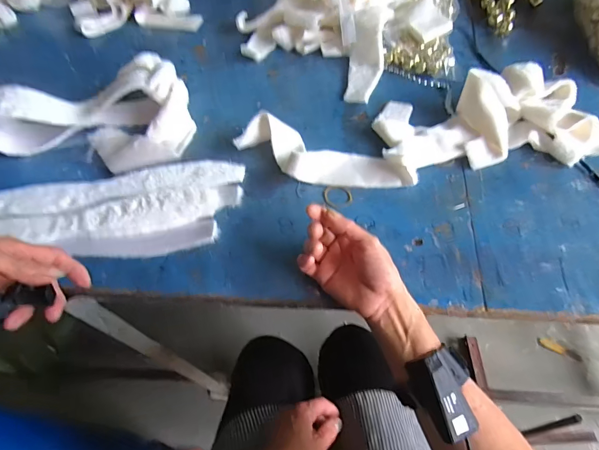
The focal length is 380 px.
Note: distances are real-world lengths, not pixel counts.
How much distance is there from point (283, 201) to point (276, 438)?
280mm

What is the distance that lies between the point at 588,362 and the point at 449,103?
883mm

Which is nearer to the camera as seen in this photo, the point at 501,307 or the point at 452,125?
the point at 501,307

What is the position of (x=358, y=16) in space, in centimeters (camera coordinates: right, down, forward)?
(9.9, -34.5, 63.0)

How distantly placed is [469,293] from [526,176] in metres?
0.189

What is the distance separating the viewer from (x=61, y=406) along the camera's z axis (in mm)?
1066

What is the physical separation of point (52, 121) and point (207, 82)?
0.238 metres

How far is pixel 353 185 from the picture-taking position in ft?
1.628

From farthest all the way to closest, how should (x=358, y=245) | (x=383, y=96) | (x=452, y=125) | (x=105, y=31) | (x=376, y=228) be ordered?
(x=105, y=31), (x=383, y=96), (x=452, y=125), (x=376, y=228), (x=358, y=245)

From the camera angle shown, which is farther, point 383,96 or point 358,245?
point 383,96

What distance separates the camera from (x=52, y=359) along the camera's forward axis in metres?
1.040

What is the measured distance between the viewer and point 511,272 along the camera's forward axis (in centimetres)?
40.8

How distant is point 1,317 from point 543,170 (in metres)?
0.607

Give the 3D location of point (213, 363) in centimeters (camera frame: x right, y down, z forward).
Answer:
(-23.8, 38.6, 108.6)

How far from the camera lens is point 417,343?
0.360 meters

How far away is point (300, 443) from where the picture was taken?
0.430m

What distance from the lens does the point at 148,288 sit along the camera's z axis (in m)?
0.450

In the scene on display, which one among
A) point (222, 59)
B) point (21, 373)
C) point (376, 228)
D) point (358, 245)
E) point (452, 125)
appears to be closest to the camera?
point (358, 245)

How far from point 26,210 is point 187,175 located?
0.697 ft

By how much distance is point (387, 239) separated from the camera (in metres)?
0.451

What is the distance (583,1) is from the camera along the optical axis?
0.617 m

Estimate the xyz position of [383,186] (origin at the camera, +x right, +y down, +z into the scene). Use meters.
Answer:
(0.110, -0.049, 0.490)

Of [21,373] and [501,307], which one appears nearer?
[501,307]
